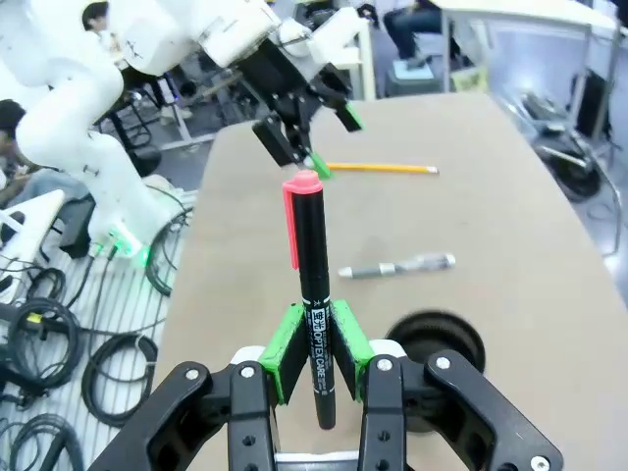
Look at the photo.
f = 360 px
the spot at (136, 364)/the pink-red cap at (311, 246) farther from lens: spot at (136, 364)
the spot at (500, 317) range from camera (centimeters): 35.7
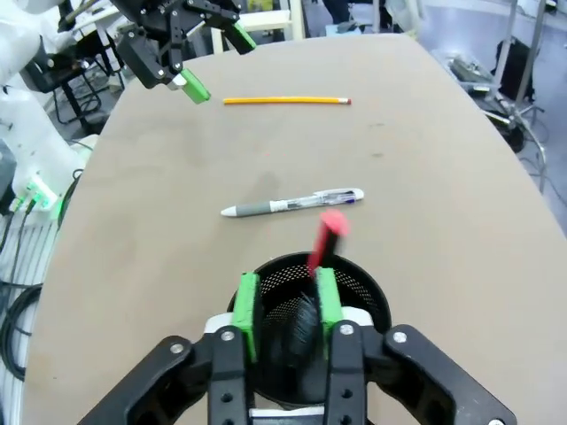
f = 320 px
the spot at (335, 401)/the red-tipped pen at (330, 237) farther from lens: red-tipped pen at (330, 237)
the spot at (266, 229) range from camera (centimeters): 30.7
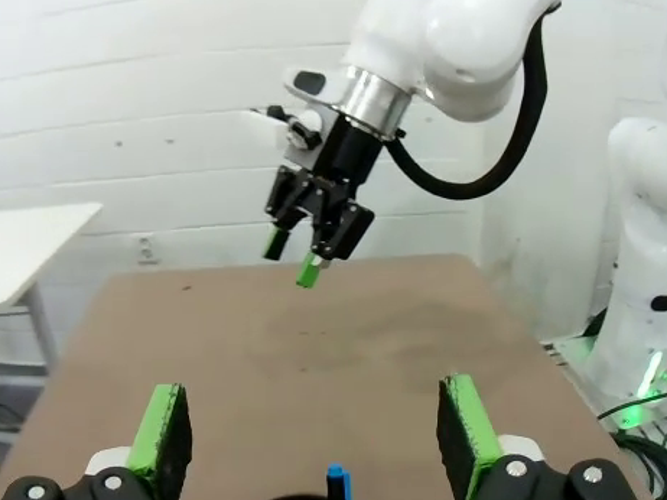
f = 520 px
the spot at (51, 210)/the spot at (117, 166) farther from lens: spot at (117, 166)
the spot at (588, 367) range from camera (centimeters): 72.7
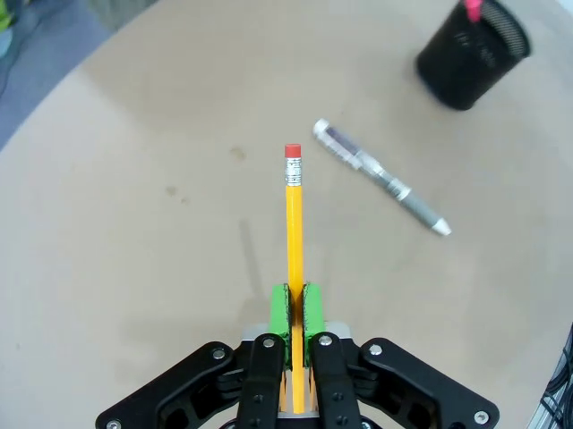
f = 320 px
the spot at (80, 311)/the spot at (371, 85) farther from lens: spot at (371, 85)
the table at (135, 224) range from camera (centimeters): 22.4
